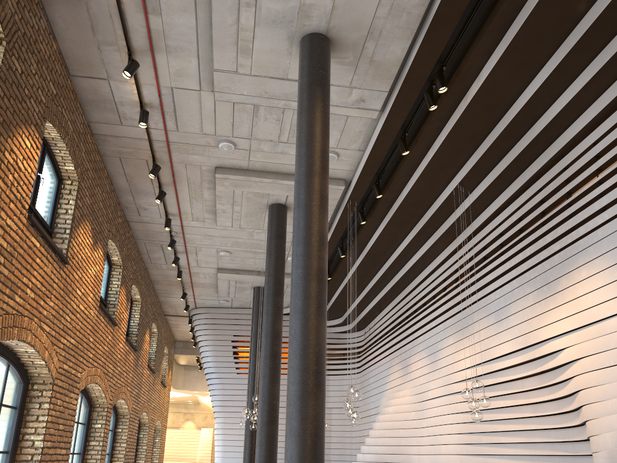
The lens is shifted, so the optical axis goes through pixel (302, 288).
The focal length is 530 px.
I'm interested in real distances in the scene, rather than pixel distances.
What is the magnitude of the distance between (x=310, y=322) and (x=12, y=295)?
337 centimetres

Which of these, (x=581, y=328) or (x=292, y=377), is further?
(x=581, y=328)

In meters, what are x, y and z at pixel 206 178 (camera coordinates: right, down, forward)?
(-1.77, -2.03, 9.78)

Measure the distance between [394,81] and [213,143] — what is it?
3.11m

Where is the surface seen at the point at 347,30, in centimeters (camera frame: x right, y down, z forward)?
(53, -298, 613)

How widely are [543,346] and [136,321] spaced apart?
10.3 metres

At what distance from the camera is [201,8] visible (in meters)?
6.06

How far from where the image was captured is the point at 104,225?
9.68 metres

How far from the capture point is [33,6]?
5.88m

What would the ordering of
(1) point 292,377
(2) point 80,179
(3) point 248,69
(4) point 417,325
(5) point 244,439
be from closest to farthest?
(1) point 292,377 → (3) point 248,69 → (2) point 80,179 → (4) point 417,325 → (5) point 244,439

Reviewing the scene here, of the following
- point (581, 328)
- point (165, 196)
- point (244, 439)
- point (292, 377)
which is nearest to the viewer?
point (292, 377)

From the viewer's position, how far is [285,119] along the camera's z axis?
7989 millimetres

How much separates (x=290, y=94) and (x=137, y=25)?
2.08 meters

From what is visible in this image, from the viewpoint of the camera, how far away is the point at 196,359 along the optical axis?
27.2 metres

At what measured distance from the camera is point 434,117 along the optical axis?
7.53 m

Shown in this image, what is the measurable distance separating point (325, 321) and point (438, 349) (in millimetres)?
5973

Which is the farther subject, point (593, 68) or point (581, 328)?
point (581, 328)

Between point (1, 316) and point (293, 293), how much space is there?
314 cm

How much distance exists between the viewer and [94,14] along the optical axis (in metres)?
6.19

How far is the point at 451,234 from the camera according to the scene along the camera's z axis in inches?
395

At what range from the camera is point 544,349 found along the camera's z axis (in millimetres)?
7113

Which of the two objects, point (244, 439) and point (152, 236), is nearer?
point (152, 236)

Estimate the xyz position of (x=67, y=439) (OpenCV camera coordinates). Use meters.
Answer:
(-3.67, 2.35, 8.30)
